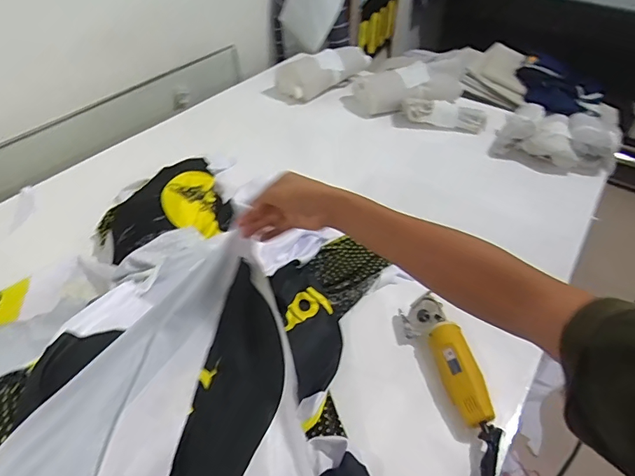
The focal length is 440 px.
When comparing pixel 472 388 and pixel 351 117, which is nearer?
pixel 472 388

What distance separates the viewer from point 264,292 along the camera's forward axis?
25.40 inches

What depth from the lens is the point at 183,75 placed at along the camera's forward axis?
1.65 metres

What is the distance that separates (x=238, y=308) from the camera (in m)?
0.63

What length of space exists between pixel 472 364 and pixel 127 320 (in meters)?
0.54

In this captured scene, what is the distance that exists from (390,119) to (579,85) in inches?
31.61

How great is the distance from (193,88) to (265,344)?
1.36 m

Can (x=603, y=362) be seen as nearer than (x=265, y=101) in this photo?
Yes

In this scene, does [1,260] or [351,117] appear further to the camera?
[351,117]

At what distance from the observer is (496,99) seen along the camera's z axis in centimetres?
169.1

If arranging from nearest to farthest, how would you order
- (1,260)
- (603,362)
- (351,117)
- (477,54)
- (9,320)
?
1. (603,362)
2. (9,320)
3. (1,260)
4. (351,117)
5. (477,54)

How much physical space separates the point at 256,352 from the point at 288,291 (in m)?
0.18

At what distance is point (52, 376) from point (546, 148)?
1.31 m

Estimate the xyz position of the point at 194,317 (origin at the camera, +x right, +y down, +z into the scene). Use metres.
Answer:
(-0.167, 0.109, 0.606)

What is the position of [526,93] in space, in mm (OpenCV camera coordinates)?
(797, -550, 1680)

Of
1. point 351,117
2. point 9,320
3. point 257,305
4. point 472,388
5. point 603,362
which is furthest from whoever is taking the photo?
point 351,117

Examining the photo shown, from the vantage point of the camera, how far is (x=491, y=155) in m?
1.32

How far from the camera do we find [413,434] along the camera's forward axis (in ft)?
2.34

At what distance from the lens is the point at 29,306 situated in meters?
0.84

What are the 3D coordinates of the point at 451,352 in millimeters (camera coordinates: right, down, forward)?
(229, 195, 752)

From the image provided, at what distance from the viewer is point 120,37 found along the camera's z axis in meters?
1.43

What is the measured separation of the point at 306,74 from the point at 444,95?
505 mm

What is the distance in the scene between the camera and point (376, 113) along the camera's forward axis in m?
1.51
